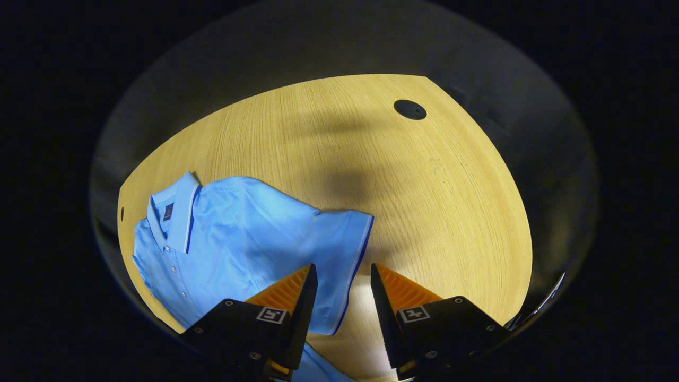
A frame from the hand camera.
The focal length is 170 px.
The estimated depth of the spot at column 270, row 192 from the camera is 17cm.
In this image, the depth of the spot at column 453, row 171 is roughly 17cm.
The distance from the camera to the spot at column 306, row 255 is 15cm.
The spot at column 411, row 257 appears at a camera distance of 14cm.
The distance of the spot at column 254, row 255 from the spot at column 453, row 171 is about 25cm.
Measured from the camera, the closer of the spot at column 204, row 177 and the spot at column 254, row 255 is the spot at column 254, row 255.
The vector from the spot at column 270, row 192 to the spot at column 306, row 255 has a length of 8cm.
